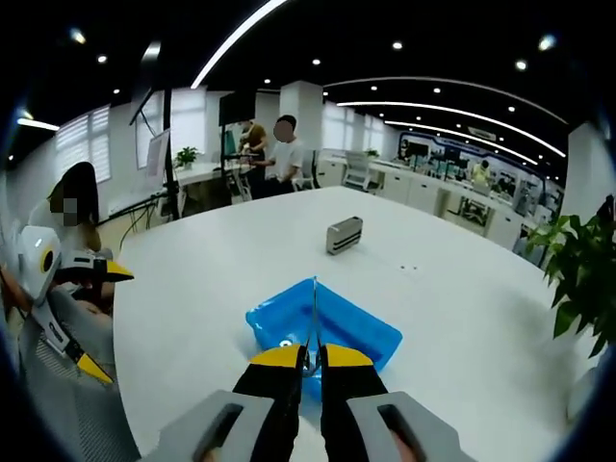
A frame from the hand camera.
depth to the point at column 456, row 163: 376.8 cm
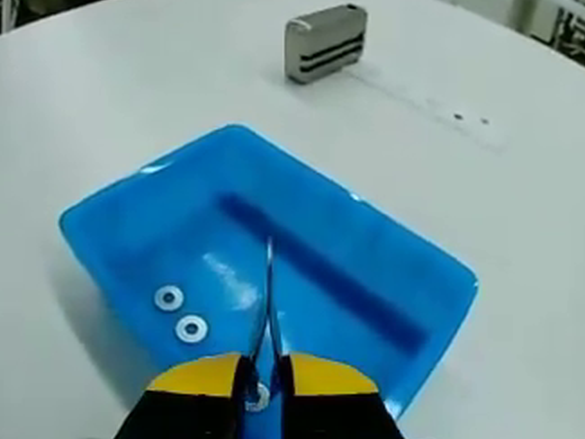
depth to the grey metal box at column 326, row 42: 36.1 cm
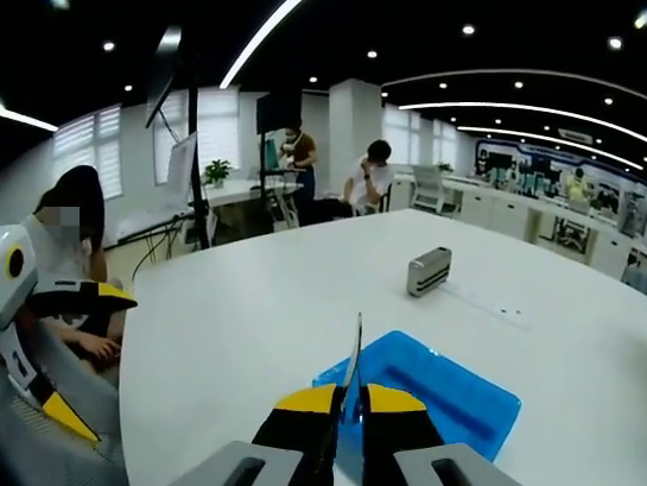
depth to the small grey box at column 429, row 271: 41.6 cm
